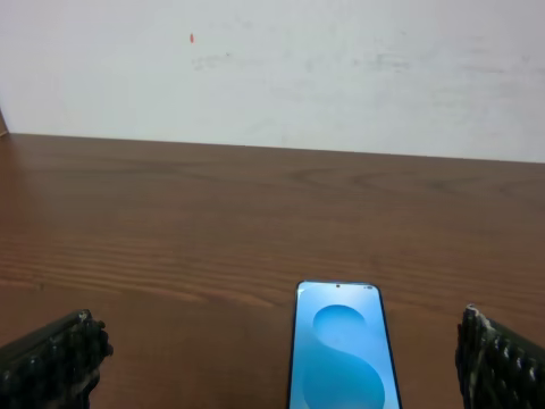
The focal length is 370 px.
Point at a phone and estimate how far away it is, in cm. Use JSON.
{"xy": [343, 367], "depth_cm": 26.2}
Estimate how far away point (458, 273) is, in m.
0.36
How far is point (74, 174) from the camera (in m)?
0.52
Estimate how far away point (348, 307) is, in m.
0.31
